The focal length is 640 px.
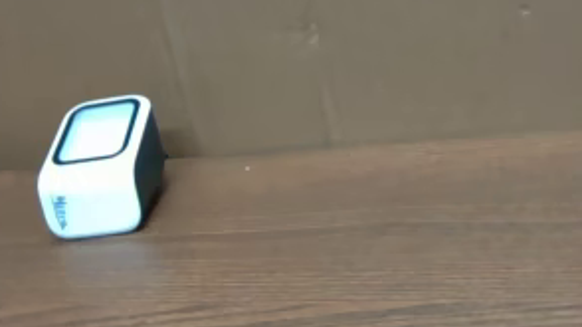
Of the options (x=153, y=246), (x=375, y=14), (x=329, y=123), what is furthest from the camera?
(x=329, y=123)

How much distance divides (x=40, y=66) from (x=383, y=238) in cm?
45.1

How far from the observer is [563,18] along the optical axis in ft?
1.83

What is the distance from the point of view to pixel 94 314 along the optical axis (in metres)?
0.47

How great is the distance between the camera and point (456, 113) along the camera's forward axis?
0.62m

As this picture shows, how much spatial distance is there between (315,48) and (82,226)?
0.27m

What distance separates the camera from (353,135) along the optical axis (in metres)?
0.66

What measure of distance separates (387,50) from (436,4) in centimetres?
6.2

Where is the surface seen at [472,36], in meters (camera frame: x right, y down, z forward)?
(0.166, -0.116, 0.584)

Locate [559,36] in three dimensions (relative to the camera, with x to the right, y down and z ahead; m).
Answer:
(0.239, -0.113, 0.564)

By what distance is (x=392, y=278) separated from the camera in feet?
1.43

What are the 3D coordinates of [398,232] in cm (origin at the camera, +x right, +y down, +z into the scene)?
(8.3, 5.3, 48.8)

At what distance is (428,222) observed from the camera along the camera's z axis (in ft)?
1.61

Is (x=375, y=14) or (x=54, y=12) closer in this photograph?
(x=375, y=14)

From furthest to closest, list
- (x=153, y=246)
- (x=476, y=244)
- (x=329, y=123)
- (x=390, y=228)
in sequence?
(x=329, y=123) > (x=153, y=246) > (x=390, y=228) > (x=476, y=244)

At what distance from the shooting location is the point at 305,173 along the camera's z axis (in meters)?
0.62

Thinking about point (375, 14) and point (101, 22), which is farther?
point (101, 22)

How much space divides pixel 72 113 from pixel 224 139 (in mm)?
159

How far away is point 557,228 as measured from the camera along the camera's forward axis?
0.45m

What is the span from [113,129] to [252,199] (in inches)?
5.58

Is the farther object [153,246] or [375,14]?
[375,14]

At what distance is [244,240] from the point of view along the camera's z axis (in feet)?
1.71

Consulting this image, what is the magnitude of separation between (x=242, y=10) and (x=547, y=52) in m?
0.29
